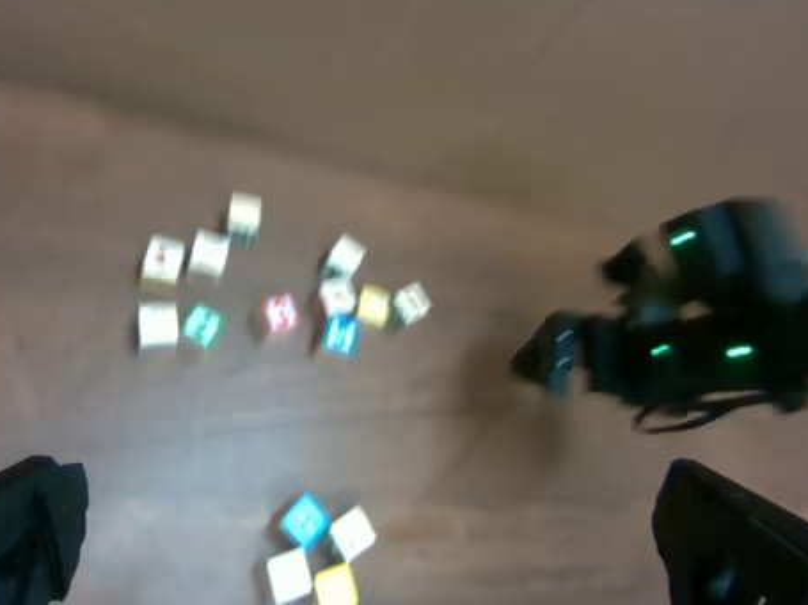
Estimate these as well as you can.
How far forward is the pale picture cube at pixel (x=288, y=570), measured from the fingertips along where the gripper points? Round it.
23cm
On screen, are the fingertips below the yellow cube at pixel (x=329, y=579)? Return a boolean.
false
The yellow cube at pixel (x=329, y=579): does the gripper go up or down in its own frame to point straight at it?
down
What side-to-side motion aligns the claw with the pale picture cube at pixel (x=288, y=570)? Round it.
left 4cm
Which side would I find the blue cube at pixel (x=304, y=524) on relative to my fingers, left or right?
left
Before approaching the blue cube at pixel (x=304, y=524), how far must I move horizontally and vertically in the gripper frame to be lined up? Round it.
left 3cm, then down 29cm
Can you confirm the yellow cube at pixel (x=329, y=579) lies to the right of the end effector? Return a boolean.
false
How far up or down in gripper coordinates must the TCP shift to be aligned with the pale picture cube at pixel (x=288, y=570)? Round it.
down 31cm
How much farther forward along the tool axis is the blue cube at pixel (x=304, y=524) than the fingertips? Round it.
25cm
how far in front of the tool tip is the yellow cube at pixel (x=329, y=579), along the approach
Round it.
23cm
